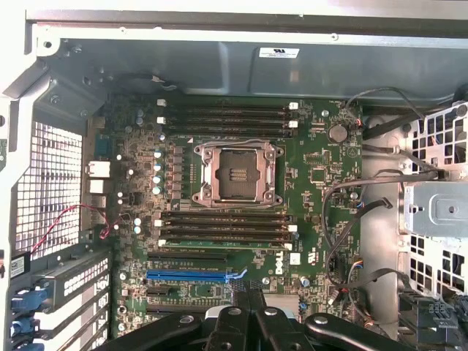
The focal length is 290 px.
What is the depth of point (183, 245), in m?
0.312
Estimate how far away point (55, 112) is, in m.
0.241
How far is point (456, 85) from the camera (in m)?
0.284
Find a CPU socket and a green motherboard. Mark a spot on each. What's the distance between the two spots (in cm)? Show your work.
CPU socket: pixel (238, 168), depth ≈ 33.2 cm
Green motherboard: pixel (187, 250), depth ≈ 33.2 cm
Difference in the image plane ≈ 11.1 cm
Depth difference = 33.2 - 33.2 = 0.0 cm
Straight-line distance = sqrt(difference in the image plane^2 + depth difference^2) = sqrt(11.1^2 + 0.0^2) = 11.1 cm
